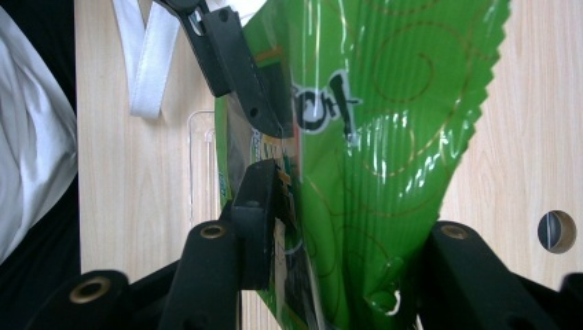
1. Tell me how far into the scene pixel column 530, row 114 sits, measured from the camera.
around 34.4 centimetres
2. Which of pixel column 382, row 272 and pixel column 579, row 241 is at the greater distance from the camera?
pixel column 579, row 241
3. What's the depth of pixel column 145, row 47 in this frame?
around 23.8 centimetres
4. How far is pixel column 561, row 47 from me, looking through this camera?
around 35.1 centimetres
5. Distance of pixel column 179, row 189 from camera < 50 centimetres? True or false?
true
6. Please compute the straight-line distance between pixel column 480, row 18 and pixel column 145, row 47.
around 25.0 centimetres
7. distance pixel column 179, row 189 and pixel column 579, row 241
around 45.3 centimetres
8. From where this photo was taken, how far away is pixel column 480, row 18?
around 5.1 centimetres
